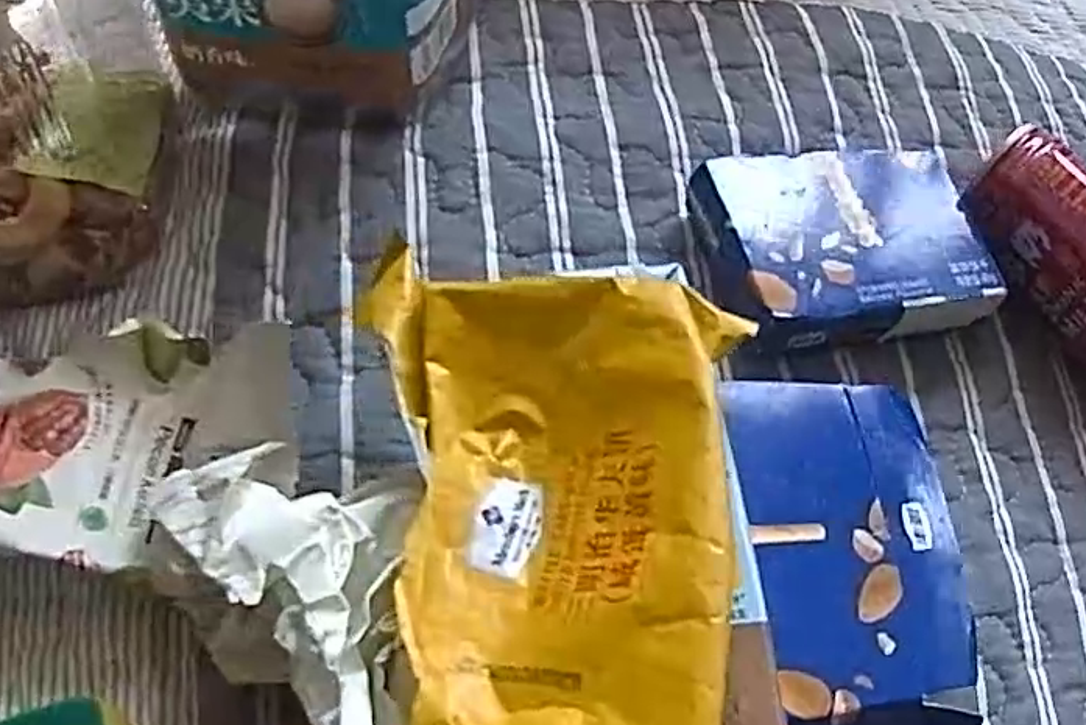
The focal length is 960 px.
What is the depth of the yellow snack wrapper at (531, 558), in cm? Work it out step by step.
True size ≈ 6.4 cm
Edge pixels: (406, 549), (733, 574)
Size in pixels = √((733 - 406)² + (574 - 549)²) = 328 px
Distance from the camera = focal length × true size / size in pixels = 960 × 6.4 / 328 = 18.7 cm
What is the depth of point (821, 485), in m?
0.232
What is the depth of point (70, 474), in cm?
22.4
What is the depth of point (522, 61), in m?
0.312
